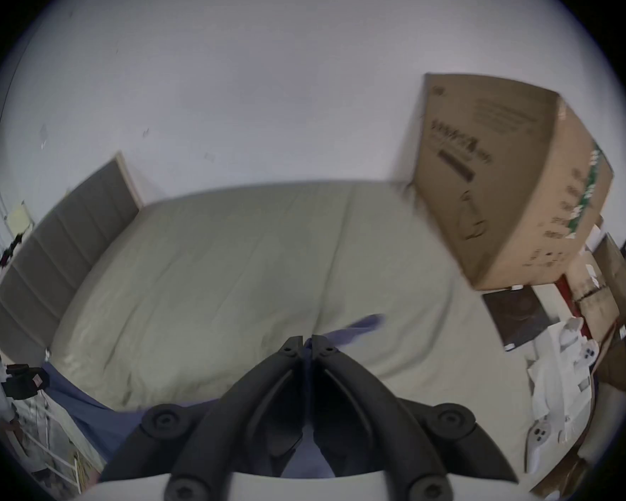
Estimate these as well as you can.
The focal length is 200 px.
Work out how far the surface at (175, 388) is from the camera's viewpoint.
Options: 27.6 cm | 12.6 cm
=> 27.6 cm
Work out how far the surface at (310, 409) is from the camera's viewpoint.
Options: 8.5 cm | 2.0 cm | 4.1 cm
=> 8.5 cm
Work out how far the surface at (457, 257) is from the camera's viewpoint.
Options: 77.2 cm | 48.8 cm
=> 48.8 cm
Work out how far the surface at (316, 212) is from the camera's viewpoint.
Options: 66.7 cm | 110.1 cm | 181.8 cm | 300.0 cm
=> 66.7 cm
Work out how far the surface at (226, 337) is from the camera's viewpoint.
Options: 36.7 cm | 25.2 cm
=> 36.7 cm
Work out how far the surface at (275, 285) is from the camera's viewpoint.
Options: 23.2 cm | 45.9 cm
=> 45.9 cm
